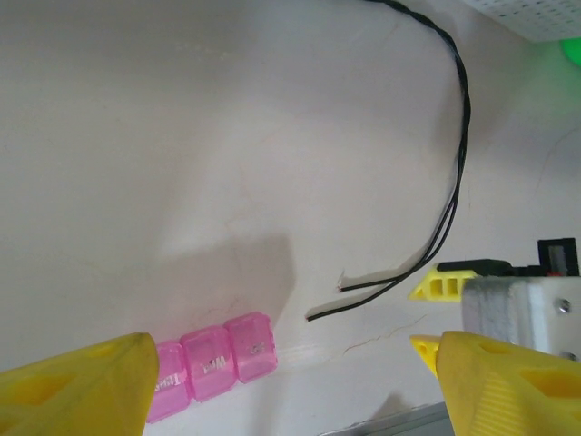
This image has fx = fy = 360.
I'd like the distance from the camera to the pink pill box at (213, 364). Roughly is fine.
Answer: It's roughly 9 in from the lens.
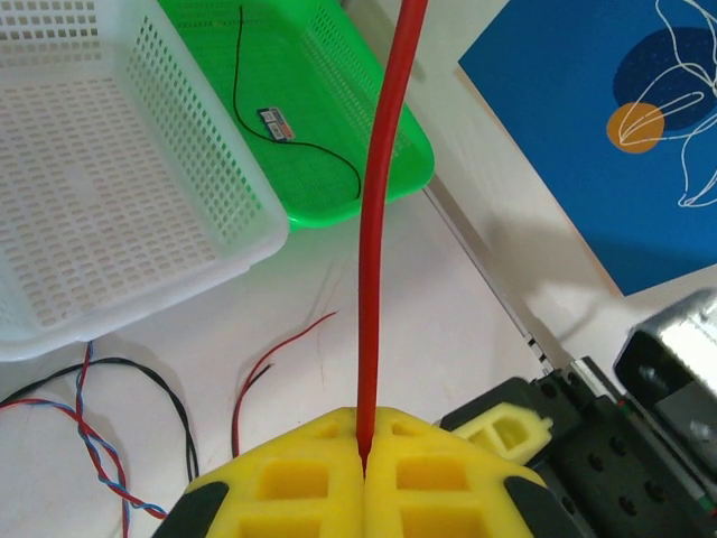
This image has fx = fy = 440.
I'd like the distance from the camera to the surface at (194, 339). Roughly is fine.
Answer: It's roughly 18 in from the lens.
